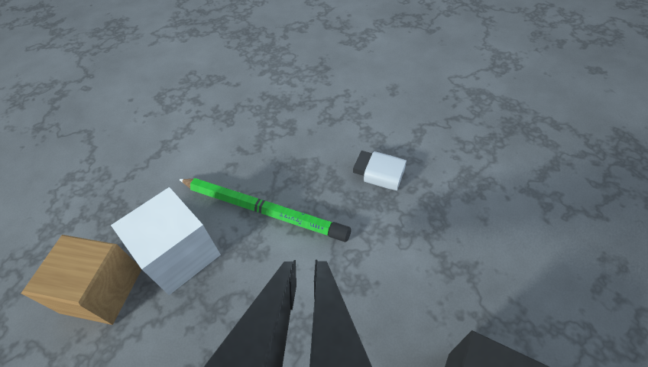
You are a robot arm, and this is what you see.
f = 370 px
The block at (84, 279) — how much sideways and how much up or down to line up?
Correction is 4.1 inches left and 0.3 inches down.
In this picture, how far from the camera is the block at (84, 279)?
About 6.9 inches.
how to center the jaws on the cube at (166, 240)? left or right, up or down, how much
Adjust 2.7 inches left and 0.3 inches up.
In the wrist cam view, is the plug up or down from where the gripper points, and by how much?
Offset is 1.3 inches up.
In order to align with the plug, should the arm translate left or right?
It's right for the plug.
how far is the point at (594, 173) off the gripper line vertically in the hand cam
Looks like 1.2 inches up.
